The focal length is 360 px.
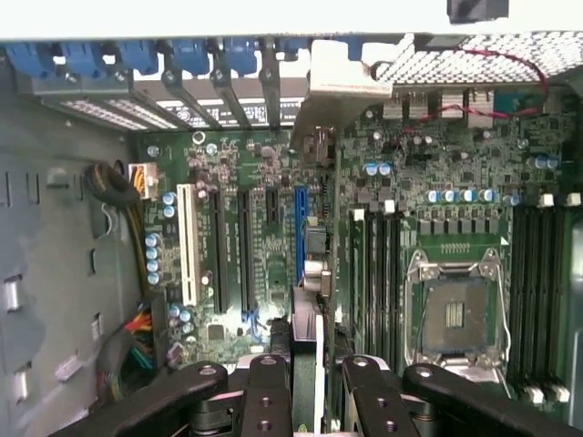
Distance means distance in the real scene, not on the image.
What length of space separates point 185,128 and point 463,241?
219 mm

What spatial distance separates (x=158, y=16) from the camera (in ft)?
0.342

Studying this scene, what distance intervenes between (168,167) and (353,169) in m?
0.134

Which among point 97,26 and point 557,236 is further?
point 557,236

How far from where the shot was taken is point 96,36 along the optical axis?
106 millimetres

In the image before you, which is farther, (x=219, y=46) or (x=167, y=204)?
(x=167, y=204)

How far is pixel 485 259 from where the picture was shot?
27.0 centimetres

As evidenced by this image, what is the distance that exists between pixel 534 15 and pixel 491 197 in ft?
0.563

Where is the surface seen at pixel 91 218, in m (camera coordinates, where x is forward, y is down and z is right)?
(0.206, -0.002, -0.115)

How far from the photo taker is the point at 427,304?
272 mm

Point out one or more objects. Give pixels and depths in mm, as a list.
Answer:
- gpu (310,350): 124 mm
- CPU socket (454,309): 274 mm

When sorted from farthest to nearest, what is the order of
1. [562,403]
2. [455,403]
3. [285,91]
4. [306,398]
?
[562,403]
[285,91]
[306,398]
[455,403]

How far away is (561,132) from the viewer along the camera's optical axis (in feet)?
0.865

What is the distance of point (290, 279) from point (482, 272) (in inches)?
5.68

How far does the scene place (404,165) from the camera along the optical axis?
0.263 metres

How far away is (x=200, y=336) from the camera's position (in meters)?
0.271

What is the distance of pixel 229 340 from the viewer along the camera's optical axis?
0.272m

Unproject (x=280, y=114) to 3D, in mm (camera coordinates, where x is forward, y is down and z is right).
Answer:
(214, -65, -6)
